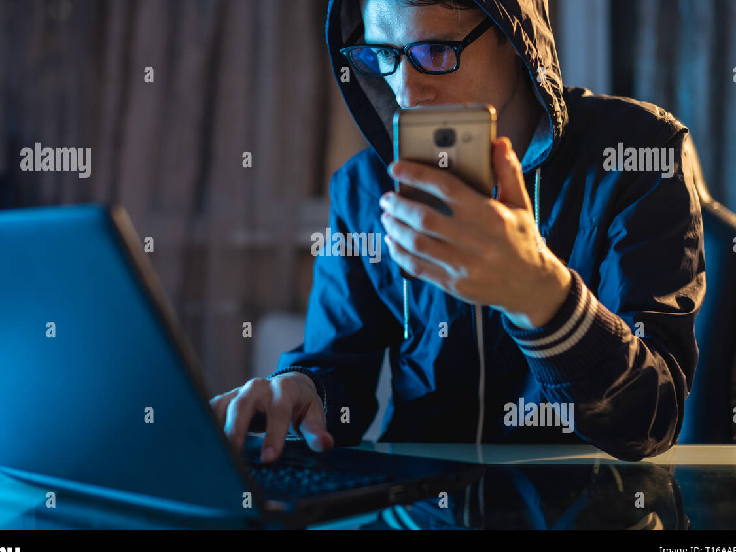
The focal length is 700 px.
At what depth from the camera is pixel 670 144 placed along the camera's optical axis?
40.6 inches

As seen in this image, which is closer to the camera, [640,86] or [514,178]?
[514,178]

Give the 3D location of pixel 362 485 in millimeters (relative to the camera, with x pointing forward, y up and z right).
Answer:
(614, -185, -5)

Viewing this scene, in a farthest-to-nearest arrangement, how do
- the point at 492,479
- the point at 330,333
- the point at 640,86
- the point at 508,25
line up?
the point at 640,86
the point at 330,333
the point at 508,25
the point at 492,479

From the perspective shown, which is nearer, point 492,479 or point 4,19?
point 492,479

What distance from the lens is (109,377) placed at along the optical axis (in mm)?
514

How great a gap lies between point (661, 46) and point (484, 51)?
1370 mm

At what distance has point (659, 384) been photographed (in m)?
0.80

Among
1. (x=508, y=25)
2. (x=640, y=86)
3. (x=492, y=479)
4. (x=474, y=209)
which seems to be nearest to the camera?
(x=474, y=209)

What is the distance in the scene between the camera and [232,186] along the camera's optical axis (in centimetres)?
223

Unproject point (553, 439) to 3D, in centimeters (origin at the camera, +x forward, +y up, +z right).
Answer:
(112, -26, 30)

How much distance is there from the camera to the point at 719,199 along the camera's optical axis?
2.14 metres

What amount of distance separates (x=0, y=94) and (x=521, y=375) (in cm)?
199

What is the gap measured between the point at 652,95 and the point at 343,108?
3.14 feet

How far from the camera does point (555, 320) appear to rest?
2.24 feet

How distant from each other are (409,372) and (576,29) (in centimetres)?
155

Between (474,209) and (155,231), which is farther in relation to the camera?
(155,231)

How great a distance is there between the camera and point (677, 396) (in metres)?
0.85

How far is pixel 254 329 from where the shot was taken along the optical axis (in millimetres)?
2240

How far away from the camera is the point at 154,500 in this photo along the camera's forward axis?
58 cm

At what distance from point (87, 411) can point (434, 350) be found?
2.21ft

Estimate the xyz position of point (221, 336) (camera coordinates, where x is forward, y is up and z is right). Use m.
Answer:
(2.25, -0.20, -0.48)

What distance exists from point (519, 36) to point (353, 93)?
361 millimetres
